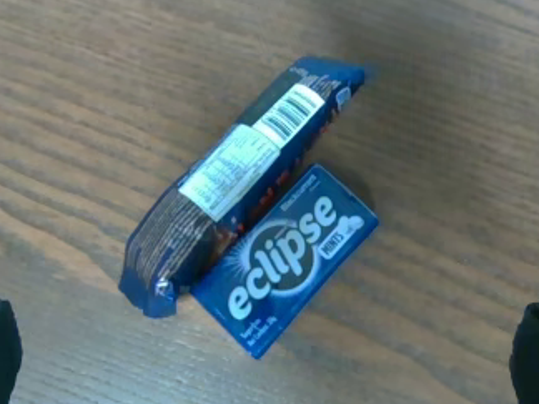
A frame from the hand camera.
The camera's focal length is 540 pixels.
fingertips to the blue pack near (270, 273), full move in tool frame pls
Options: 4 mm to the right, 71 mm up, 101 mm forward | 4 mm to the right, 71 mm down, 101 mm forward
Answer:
4 mm to the right, 71 mm down, 101 mm forward
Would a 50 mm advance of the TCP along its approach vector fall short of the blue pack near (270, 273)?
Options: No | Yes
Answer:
Yes
